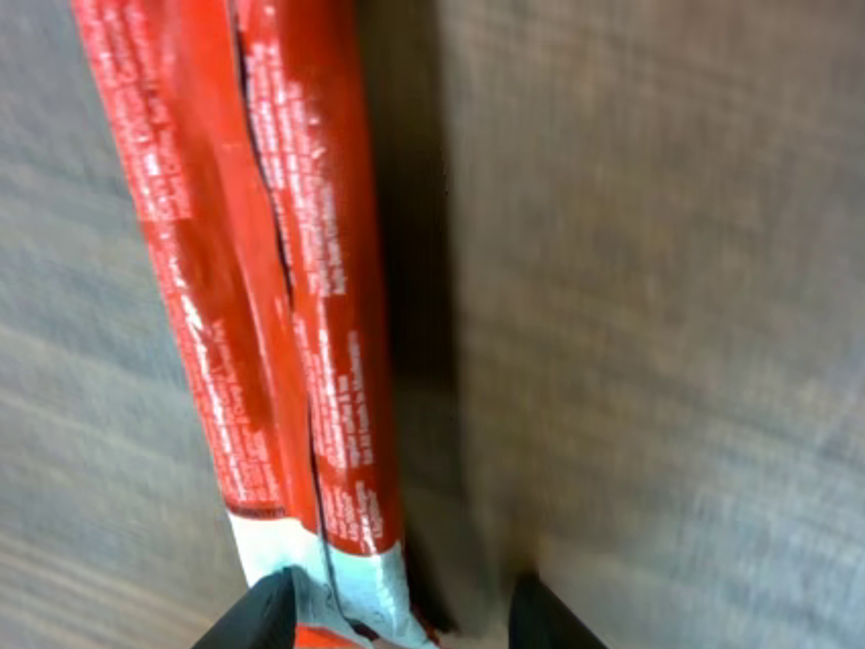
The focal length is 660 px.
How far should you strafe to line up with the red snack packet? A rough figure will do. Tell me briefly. 17 millimeters left or so.
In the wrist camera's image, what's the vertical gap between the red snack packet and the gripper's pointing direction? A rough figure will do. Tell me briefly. Jog 70 millimeters up.
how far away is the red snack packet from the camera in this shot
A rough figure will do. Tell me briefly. The depth is 64 millimeters.
